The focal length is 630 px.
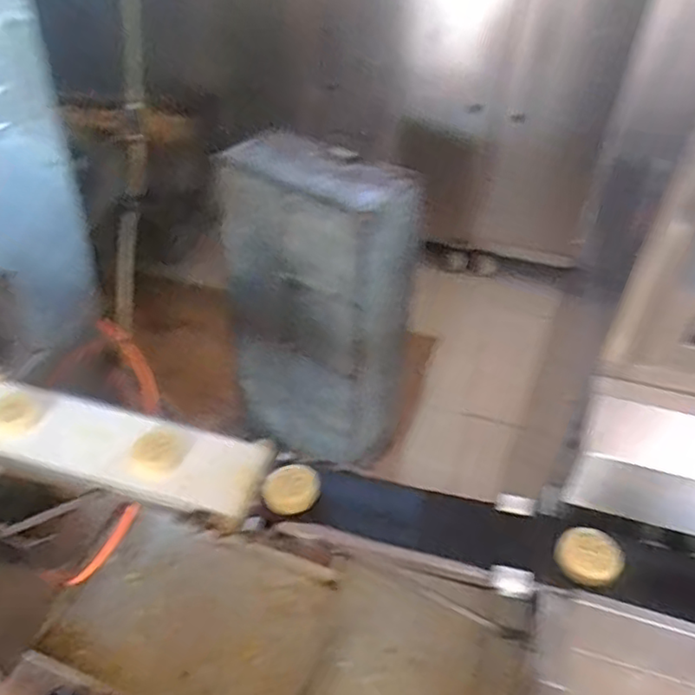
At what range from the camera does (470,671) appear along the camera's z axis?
1.25 m

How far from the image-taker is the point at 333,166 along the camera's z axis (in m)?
1.28

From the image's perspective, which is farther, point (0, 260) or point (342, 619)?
point (342, 619)

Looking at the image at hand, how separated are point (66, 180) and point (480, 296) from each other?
1.54 metres

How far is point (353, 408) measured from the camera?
156.2 cm

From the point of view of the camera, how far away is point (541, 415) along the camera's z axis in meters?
1.48

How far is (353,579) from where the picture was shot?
1.50 metres

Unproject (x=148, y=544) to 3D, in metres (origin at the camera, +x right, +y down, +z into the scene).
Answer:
(-0.492, 0.488, 1.568)

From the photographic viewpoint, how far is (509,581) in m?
0.80

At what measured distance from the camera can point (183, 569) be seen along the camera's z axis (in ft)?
5.00

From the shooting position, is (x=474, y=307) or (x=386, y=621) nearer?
(x=386, y=621)

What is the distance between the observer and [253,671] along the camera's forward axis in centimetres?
132.0

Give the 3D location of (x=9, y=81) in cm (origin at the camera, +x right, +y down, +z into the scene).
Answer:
(-47.3, -37.2, 88.8)

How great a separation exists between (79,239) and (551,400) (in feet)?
3.50

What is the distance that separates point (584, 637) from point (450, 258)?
189.1 centimetres

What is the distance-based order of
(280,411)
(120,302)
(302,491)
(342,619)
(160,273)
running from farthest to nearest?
(160,273)
(280,411)
(342,619)
(120,302)
(302,491)

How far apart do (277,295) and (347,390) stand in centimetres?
28.5

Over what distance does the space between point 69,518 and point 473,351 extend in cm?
155.7

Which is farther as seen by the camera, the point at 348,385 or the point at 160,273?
the point at 160,273

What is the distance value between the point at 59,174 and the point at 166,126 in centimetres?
86.4

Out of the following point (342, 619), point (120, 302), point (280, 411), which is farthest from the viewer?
point (280, 411)

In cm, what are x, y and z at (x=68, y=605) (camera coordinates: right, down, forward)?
(-64.1, 59.3, 145.8)

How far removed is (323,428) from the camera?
66.84 inches
